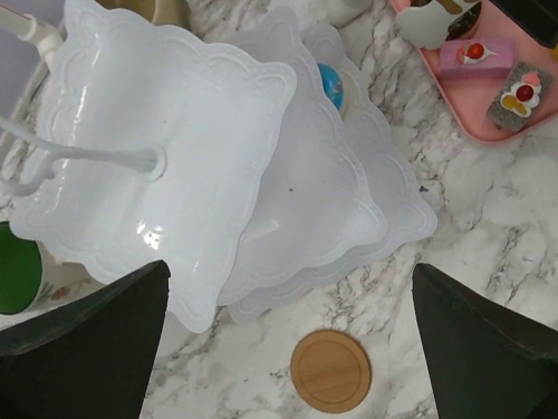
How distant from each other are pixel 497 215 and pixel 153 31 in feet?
1.139

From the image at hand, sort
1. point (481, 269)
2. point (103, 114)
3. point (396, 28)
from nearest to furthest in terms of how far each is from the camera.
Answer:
point (103, 114), point (481, 269), point (396, 28)

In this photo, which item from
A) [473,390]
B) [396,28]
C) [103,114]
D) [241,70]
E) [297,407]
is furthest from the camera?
[297,407]

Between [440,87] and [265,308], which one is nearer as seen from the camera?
[440,87]

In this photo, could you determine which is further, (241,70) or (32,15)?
(32,15)

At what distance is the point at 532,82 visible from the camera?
14.04 inches

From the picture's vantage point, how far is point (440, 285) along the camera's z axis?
11.7 centimetres

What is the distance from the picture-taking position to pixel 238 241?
0.755ft

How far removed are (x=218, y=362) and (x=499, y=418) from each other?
18.90 inches

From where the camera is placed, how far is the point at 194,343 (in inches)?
21.02

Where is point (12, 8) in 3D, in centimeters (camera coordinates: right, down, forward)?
(-32.5, -24.6, 55.9)

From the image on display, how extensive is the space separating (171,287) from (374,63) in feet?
1.102

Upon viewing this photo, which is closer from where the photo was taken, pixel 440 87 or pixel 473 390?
pixel 473 390

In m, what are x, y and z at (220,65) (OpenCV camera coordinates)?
(-0.031, -0.076, 0.234)

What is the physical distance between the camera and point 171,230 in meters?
0.251

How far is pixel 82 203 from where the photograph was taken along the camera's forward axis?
269mm

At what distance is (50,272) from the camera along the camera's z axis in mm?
479

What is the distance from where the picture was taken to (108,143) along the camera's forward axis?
25.8cm

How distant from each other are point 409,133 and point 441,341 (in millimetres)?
366

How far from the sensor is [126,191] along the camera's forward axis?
0.859ft

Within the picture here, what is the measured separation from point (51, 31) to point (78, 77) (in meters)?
0.405

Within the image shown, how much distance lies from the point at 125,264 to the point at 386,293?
0.286m

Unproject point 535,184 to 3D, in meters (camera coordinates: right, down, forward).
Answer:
(0.247, -0.024, 0.405)
